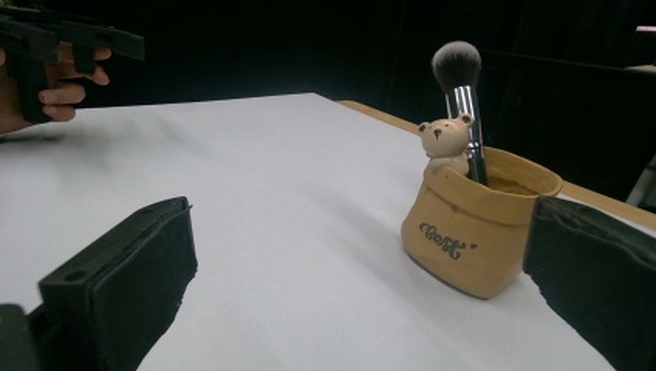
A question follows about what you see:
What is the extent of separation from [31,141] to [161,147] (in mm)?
139

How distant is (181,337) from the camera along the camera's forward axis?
0.172 metres

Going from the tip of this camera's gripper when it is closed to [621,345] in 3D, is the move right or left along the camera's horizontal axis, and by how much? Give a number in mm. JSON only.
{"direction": "right", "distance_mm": 48}

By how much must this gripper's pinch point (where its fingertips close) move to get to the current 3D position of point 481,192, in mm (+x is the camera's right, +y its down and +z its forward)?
(76, -5, 72)

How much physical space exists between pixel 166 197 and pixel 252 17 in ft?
3.368

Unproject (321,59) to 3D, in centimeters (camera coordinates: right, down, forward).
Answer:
(-2.3, -52.7, 138.8)

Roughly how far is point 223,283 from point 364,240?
10.9 cm

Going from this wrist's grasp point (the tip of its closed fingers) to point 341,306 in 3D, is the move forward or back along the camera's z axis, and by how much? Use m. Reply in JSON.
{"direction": "forward", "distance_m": 0.088}

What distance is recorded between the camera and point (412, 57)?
1.481 meters

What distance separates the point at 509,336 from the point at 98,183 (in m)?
0.346

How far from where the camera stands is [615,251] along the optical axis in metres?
0.065

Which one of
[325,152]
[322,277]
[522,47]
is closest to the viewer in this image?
[322,277]

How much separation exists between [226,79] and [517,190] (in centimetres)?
110.6

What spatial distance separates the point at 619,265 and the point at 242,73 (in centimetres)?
124.6

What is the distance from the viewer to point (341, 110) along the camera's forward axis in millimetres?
601

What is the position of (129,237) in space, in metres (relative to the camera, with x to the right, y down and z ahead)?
(-0.040, 0.010, 0.068)

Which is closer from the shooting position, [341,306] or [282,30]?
[341,306]

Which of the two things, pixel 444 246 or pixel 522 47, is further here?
pixel 522 47

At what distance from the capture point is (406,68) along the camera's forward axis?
150.8cm

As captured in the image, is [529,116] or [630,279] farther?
[529,116]

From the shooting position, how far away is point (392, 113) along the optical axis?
1625mm

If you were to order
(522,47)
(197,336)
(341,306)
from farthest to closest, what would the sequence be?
(522,47)
(341,306)
(197,336)

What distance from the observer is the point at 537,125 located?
6.217 ft

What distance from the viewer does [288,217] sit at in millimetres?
283

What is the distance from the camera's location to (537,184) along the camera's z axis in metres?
0.215

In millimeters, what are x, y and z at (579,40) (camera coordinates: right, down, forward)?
(1218, -703, 1605)

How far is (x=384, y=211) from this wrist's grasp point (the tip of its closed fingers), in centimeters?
19.7
